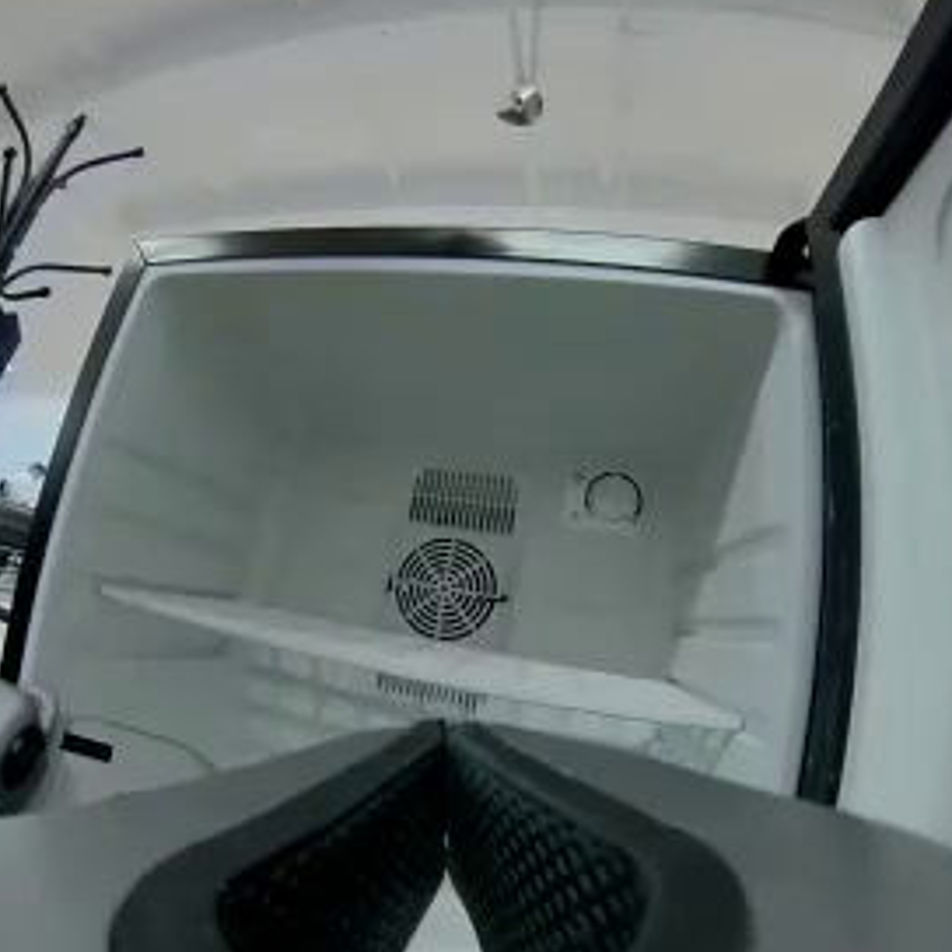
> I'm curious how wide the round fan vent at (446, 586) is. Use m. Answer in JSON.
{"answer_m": 0.087}
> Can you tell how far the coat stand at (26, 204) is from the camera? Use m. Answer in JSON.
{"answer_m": 0.929}
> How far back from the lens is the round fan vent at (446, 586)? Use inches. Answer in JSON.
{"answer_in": 17.4}
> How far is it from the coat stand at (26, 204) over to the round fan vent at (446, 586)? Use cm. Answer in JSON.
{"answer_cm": 122.5}
